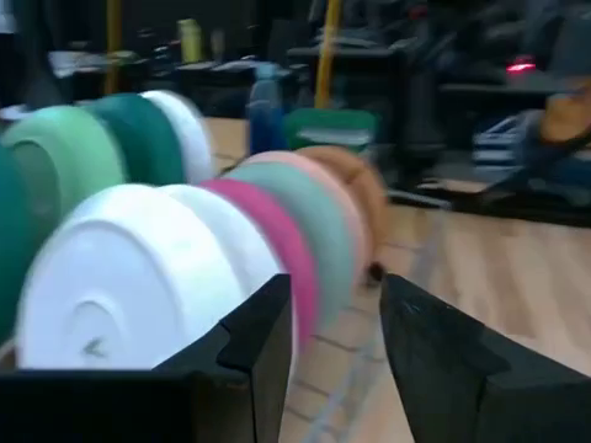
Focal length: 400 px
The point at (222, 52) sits 251.5 centimeters from the camera.
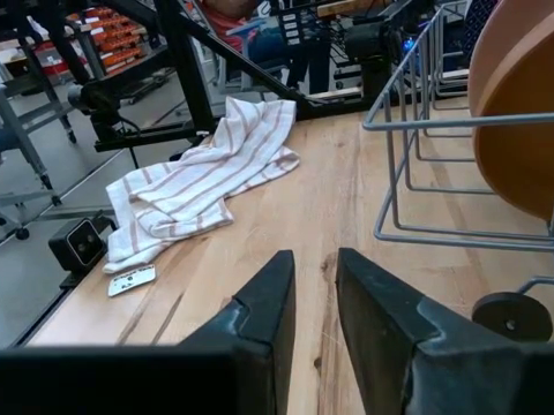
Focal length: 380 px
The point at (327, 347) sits 28.1 centimeters from the camera.
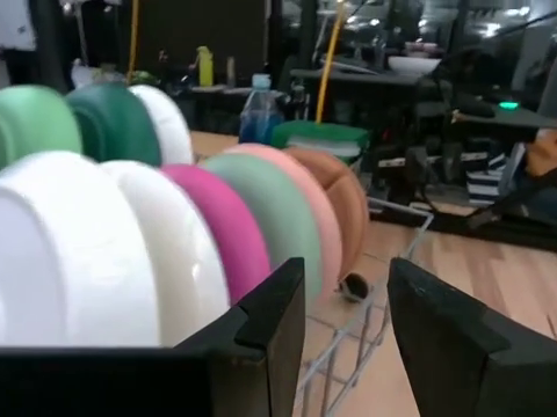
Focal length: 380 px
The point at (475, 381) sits 5.8 centimeters from the camera.
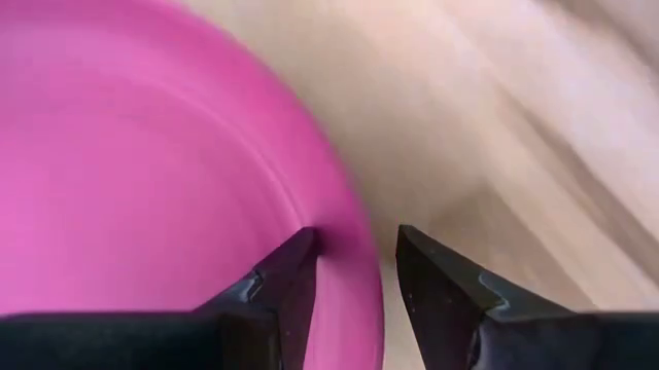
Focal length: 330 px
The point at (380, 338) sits 11.5 centimeters from the camera.
